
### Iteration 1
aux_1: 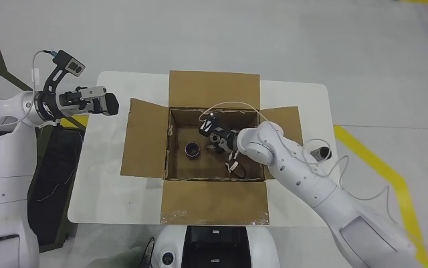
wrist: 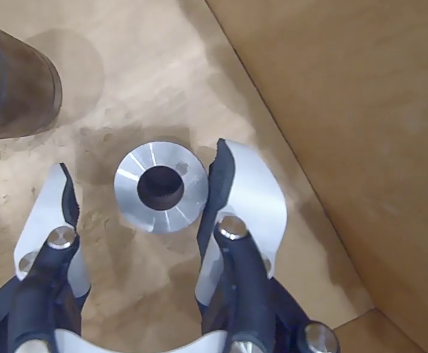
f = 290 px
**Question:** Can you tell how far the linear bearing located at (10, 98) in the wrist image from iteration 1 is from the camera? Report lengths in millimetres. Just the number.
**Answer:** 95

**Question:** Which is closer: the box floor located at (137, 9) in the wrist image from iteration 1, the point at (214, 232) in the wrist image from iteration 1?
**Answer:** point at (214, 232) in the wrist image from iteration 1


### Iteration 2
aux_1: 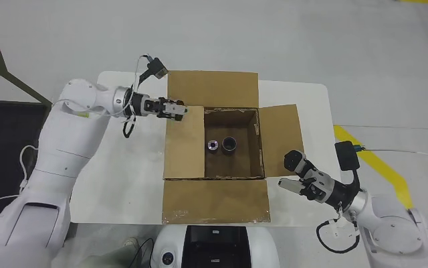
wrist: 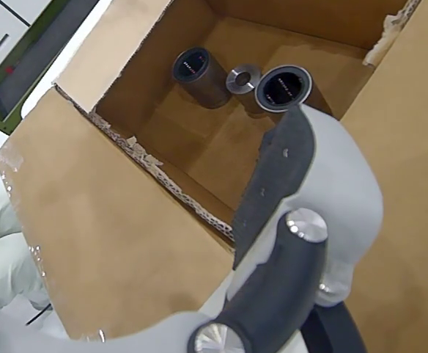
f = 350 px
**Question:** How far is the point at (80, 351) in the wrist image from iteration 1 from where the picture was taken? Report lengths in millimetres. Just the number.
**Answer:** 58

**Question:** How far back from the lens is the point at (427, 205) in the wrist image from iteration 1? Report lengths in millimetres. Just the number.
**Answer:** 89

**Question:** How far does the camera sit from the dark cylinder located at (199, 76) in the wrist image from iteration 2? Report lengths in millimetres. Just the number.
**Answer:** 398

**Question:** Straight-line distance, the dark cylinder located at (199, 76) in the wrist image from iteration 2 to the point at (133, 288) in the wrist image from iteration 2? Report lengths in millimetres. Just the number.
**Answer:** 246

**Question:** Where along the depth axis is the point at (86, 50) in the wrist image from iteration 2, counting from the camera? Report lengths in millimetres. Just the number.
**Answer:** 376

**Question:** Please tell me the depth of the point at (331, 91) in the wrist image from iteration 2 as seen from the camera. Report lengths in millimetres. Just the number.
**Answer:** 400

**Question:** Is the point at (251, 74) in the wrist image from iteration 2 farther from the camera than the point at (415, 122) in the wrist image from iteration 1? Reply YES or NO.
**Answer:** YES

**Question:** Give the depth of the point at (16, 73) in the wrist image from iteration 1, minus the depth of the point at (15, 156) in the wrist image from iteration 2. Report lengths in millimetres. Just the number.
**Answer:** -265

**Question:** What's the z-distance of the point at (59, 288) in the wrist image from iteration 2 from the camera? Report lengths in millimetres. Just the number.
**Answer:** 261

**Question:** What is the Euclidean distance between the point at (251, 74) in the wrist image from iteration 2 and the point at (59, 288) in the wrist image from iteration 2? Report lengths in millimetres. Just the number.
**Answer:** 285

